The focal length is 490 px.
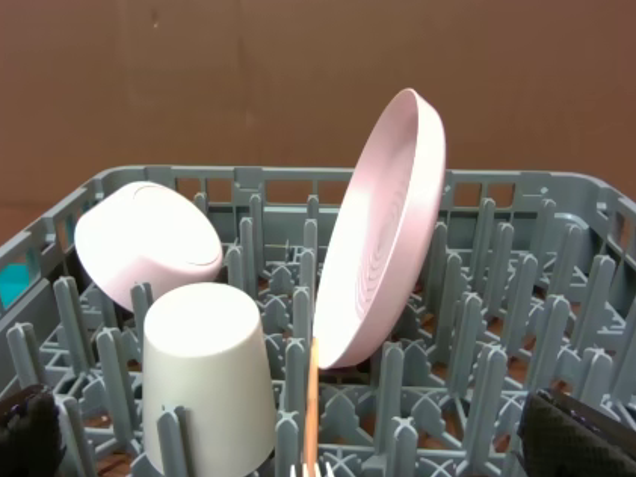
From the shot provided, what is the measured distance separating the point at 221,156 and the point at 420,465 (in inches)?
17.92

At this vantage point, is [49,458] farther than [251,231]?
No

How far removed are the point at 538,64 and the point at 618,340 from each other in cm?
32.0

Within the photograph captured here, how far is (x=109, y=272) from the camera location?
0.338 metres

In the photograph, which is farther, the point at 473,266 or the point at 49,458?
the point at 473,266

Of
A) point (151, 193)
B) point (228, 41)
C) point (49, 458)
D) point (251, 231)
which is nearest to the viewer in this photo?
point (49, 458)

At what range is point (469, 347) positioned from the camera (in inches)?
12.54

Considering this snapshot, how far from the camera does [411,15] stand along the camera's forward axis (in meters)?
0.540

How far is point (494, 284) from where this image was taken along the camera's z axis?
439mm

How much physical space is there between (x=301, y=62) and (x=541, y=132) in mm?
291

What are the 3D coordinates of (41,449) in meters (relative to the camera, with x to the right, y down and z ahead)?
(-0.050, 0.038, 0.086)

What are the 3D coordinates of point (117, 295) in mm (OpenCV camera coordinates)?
(-143, 40, 341)

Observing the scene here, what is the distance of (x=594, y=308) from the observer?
1.222 feet

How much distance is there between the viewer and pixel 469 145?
0.594 metres

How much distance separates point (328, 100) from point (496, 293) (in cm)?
29.5

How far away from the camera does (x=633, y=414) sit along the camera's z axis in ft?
1.080

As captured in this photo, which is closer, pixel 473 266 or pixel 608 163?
pixel 473 266

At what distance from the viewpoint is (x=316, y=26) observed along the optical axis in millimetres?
551

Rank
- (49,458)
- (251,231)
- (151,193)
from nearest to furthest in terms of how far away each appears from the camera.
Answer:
(49,458) → (151,193) → (251,231)

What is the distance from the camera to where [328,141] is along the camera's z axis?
23.80 inches

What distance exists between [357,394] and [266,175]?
0.247 meters

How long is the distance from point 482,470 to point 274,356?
0.506 feet

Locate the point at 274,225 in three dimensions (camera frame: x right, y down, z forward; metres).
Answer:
(-0.047, -0.014, 0.516)
